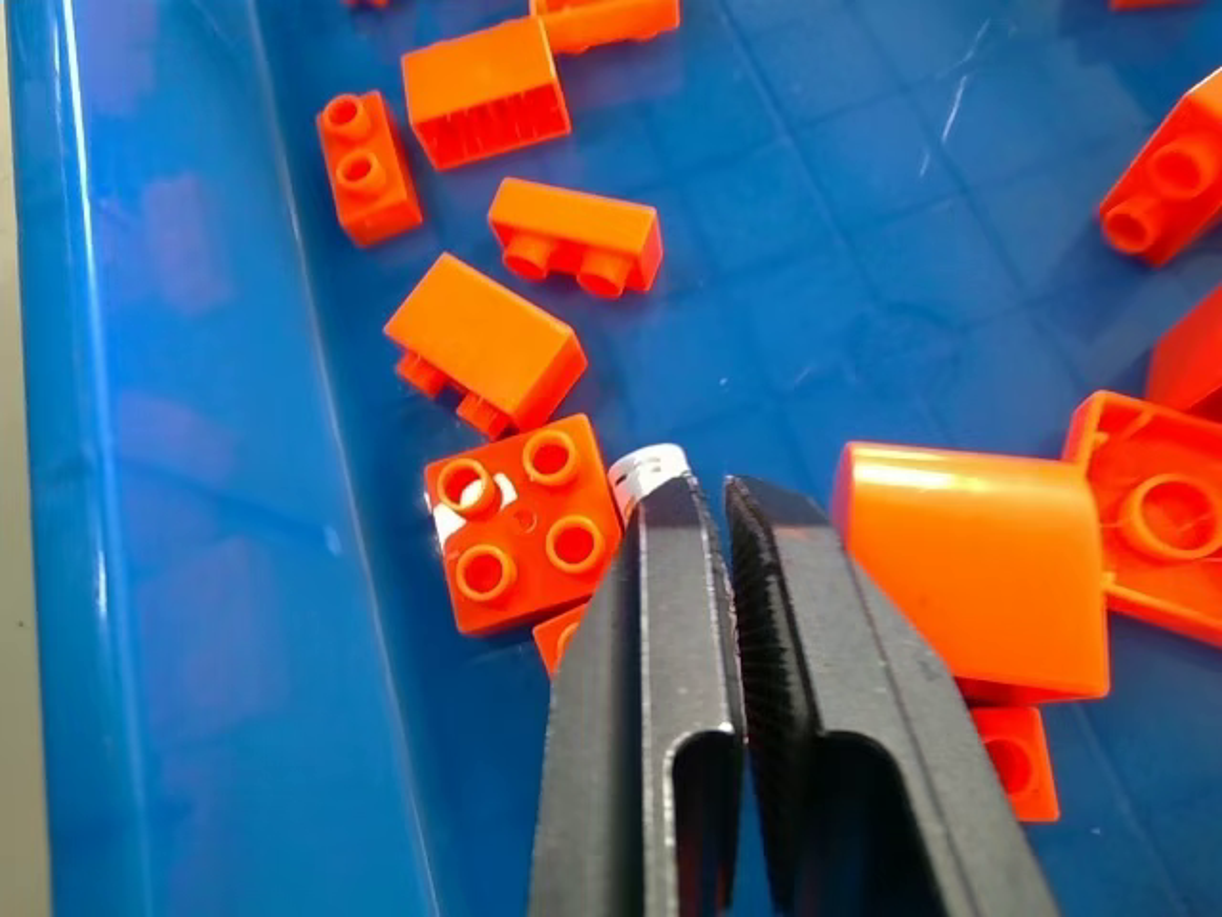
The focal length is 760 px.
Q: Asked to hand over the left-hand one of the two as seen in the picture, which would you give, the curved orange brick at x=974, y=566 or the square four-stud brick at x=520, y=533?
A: the square four-stud brick
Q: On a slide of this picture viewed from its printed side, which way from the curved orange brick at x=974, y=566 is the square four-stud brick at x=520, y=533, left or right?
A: left
